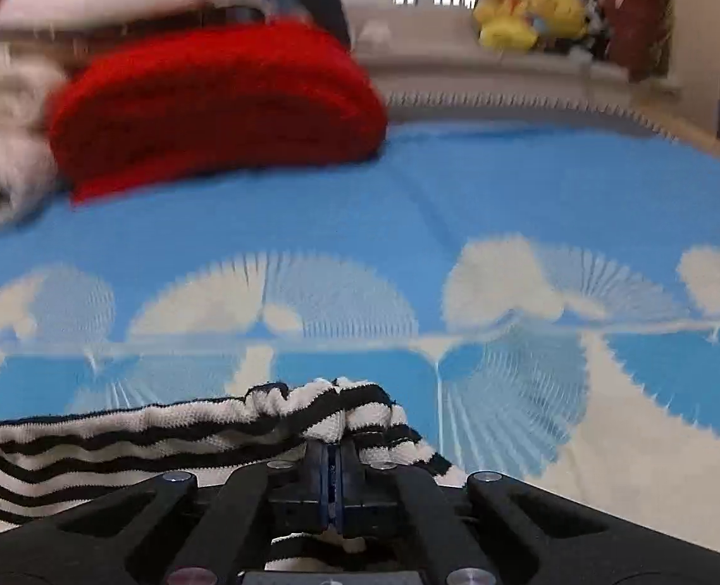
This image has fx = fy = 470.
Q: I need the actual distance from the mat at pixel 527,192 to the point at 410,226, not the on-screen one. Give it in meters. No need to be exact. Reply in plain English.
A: The distance from the mat at pixel 527,192 to the point at 410,226 is 0.21 meters.
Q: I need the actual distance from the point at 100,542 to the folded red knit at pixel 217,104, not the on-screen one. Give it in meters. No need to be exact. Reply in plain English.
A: The distance from the point at 100,542 to the folded red knit at pixel 217,104 is 0.73 meters.
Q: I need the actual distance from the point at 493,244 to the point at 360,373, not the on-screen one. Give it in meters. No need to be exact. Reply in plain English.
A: The distance from the point at 493,244 to the point at 360,373 is 0.25 meters.
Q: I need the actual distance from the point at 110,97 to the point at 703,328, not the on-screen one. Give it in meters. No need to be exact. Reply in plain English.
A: The distance from the point at 110,97 to the point at 703,328 is 0.86 meters.
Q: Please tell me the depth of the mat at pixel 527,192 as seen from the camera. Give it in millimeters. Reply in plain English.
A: In this image, the depth of the mat at pixel 527,192 is roughly 654 millimeters.
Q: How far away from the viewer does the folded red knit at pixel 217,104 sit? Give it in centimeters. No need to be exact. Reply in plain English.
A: From where the picture was taken, the folded red knit at pixel 217,104 is about 68 centimeters away.
